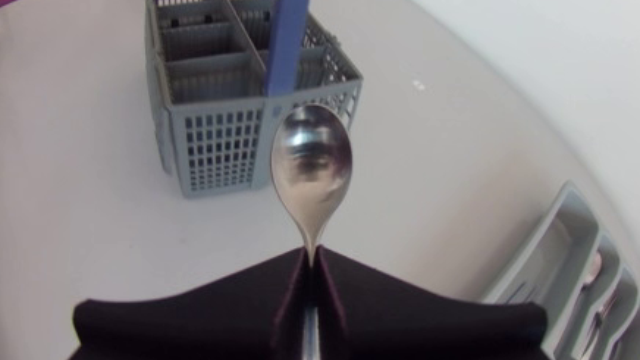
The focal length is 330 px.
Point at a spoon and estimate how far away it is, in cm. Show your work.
Location: (310, 155)
Opposite edges: (275, 185), (348, 185)
Span in pixels = 348 - 275 = 73 px
Real span ≈ 2.3 cm
Depth = focal length · real span / span in pixels = 330 · 2.3 / 73 = 10.4 cm
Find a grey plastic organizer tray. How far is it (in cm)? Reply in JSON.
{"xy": [552, 276], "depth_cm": 32.9}
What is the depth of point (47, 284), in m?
0.201
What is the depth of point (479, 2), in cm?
59.1
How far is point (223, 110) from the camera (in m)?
0.214
